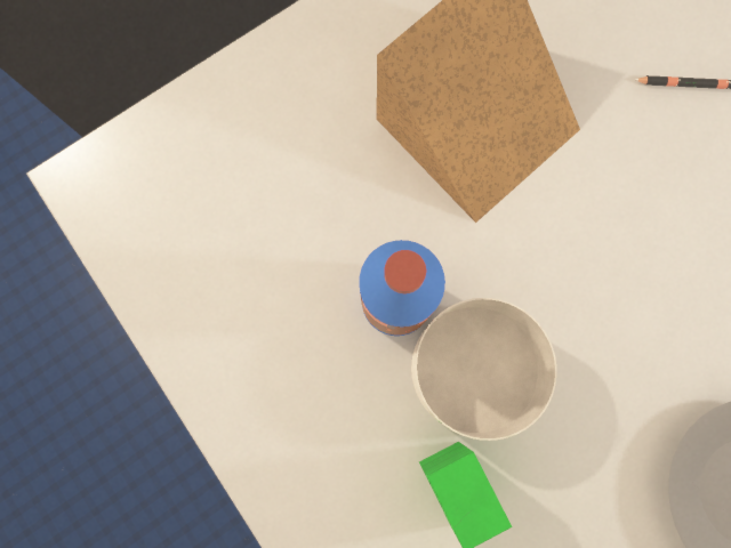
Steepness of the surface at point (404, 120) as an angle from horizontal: 90 degrees
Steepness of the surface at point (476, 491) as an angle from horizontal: 0 degrees
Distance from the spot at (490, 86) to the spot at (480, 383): 0.28 metres
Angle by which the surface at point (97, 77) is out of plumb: 0 degrees
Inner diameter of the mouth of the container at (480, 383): 0.12 metres
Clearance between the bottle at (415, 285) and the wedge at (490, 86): 0.08 metres
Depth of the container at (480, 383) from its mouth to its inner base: 0.06 metres
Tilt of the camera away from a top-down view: 10 degrees
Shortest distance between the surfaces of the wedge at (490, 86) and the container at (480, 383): 0.08 metres
